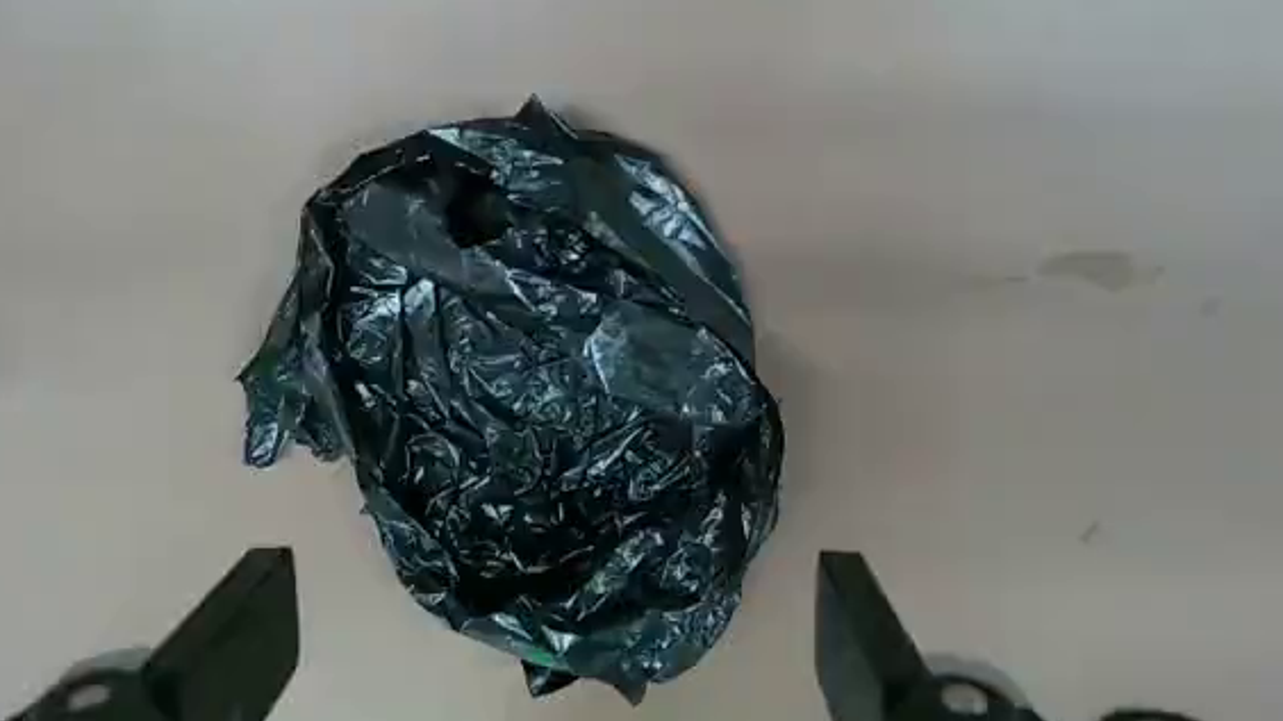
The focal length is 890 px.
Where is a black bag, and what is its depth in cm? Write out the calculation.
Location: (592, 442)
Opposite edges: (316, 196), (751, 555)
Size in pixels = √((751 - 316)² + (555 - 196)²) = 564 px
Actual size ≈ 36.9 cm
Distance = focal length × actual size / size in pixels = 890 × 36.9 / 564 = 58.2 cm
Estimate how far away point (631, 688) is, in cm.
58.8
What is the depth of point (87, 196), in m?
0.57
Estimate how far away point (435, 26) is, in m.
0.55
